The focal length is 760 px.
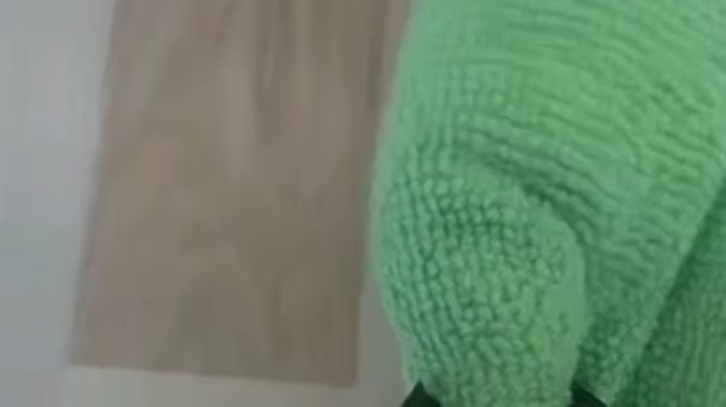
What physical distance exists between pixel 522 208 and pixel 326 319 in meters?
0.03

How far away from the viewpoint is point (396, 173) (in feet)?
0.30

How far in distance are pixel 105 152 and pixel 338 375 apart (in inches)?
1.85

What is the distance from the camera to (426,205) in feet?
0.29

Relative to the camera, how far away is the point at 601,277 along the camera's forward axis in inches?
3.64

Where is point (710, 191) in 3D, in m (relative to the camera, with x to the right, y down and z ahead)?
(0.044, -0.001, 0.094)

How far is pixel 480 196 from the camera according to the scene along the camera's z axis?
0.09 m

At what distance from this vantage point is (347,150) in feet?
0.36

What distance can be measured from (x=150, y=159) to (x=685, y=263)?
0.08 meters

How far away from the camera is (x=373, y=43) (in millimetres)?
113

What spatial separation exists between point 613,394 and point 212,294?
0.187 feet

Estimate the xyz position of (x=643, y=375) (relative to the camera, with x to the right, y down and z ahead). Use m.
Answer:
(0.037, 0.022, 0.095)

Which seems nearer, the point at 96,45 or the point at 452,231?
the point at 452,231

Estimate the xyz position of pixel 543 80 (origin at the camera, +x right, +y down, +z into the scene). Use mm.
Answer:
(22, -15, 91)

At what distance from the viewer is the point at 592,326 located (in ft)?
0.30

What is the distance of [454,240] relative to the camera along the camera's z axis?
0.09 m

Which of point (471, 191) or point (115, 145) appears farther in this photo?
point (115, 145)

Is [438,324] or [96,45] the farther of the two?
[96,45]

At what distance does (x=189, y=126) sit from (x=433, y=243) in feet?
0.15

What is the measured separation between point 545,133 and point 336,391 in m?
0.05

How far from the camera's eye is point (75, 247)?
112mm
